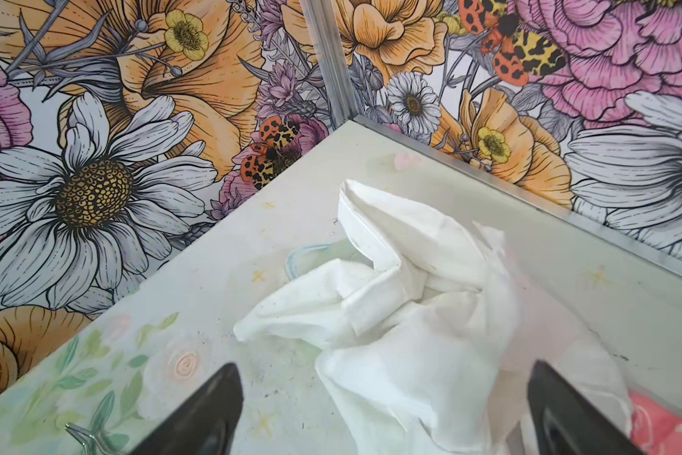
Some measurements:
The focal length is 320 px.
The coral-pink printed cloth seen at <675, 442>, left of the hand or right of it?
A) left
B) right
B

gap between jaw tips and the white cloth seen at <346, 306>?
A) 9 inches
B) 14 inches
A

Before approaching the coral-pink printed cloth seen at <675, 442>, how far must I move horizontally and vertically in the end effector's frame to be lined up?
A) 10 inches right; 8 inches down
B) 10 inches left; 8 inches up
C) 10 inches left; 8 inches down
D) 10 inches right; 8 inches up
A

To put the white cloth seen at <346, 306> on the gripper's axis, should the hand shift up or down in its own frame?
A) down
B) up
A

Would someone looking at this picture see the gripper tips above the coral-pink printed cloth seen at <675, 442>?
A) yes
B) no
A

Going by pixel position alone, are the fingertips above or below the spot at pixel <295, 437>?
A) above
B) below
A

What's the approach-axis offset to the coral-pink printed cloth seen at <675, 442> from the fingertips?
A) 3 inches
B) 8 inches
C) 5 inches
A

